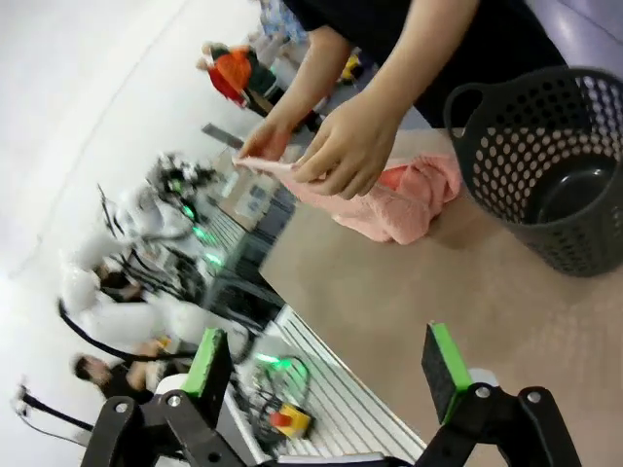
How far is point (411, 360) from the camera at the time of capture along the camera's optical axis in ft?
1.896

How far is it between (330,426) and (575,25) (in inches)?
102.82

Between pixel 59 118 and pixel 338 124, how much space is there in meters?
4.513

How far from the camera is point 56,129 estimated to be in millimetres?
3402

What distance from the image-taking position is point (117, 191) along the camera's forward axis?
3.988 metres

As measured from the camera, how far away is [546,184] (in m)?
0.474

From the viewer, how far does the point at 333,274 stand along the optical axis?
89.0cm

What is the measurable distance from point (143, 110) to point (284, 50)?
6.140 feet

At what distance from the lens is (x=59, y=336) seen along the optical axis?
11.655 ft

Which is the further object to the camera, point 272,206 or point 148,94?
point 148,94

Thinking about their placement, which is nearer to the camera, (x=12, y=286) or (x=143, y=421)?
(x=143, y=421)

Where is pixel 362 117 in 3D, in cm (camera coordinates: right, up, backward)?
(6.5, 16.1, -44.0)

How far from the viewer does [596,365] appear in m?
0.328

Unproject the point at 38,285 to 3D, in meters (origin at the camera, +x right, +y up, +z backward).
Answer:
(-3.660, -0.612, -3.655)

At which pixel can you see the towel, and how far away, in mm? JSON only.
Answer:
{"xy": [389, 203], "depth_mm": 629}

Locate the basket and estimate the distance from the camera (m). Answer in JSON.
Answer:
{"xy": [545, 157], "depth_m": 0.452}

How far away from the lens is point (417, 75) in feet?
1.396

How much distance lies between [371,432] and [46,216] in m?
4.731

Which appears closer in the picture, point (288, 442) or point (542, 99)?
point (542, 99)
